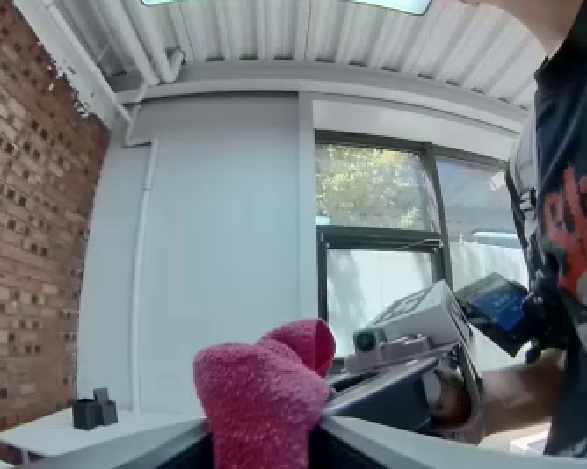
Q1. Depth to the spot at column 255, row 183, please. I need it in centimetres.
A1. I'd say 154.4 centimetres.

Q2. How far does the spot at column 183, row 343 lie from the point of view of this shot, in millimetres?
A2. Looks like 1224 millimetres.

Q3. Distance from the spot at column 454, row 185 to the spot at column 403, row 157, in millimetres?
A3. approx 472 millimetres

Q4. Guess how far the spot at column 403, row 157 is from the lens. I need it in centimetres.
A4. It's 204.3 centimetres away.

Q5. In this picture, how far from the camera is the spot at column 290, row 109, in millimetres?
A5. Its depth is about 1752 millimetres.

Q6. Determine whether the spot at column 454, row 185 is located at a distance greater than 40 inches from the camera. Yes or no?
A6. Yes

